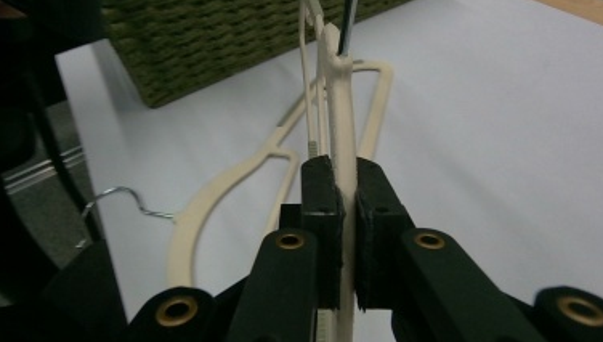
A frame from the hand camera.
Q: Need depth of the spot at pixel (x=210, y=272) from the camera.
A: The spot at pixel (x=210, y=272) sits about 0.228 m away.
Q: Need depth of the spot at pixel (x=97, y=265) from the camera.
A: The spot at pixel (x=97, y=265) sits about 0.358 m away.
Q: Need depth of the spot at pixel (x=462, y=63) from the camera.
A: The spot at pixel (x=462, y=63) sits about 0.333 m away.
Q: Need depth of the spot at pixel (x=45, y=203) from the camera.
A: The spot at pixel (x=45, y=203) sits about 1.100 m away.
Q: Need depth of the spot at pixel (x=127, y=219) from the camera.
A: The spot at pixel (x=127, y=219) sits about 0.262 m away.
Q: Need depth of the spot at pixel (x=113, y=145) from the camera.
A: The spot at pixel (x=113, y=145) sits about 0.316 m away.
